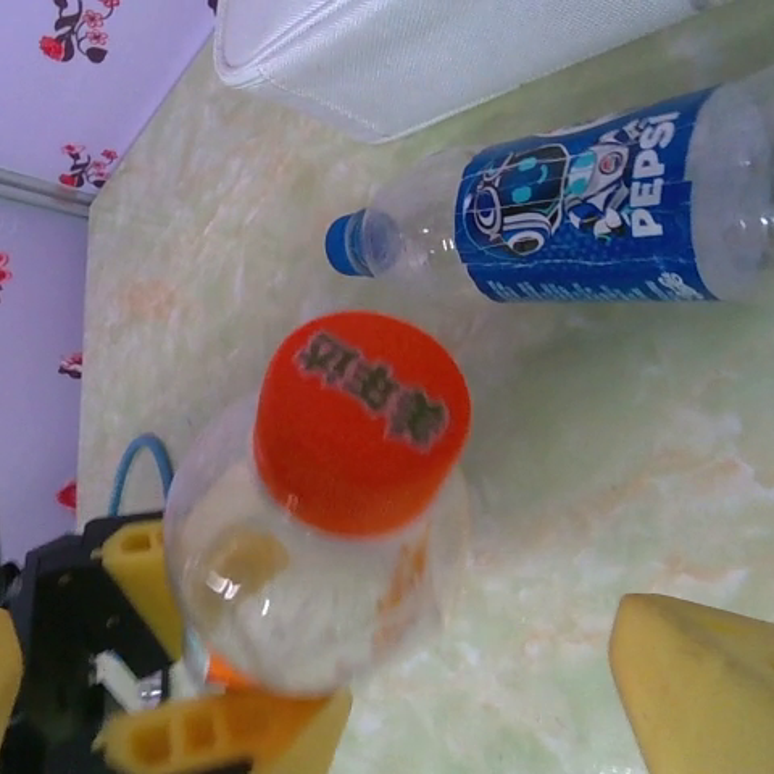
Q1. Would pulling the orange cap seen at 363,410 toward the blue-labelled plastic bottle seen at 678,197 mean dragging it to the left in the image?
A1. No

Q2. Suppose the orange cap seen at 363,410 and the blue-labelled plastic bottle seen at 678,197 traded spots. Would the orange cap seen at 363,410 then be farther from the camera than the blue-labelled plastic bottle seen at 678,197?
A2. Yes

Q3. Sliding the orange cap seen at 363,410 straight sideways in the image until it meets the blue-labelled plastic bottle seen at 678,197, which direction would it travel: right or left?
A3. Right

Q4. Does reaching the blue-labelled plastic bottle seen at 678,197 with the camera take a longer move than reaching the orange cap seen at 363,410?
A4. Yes

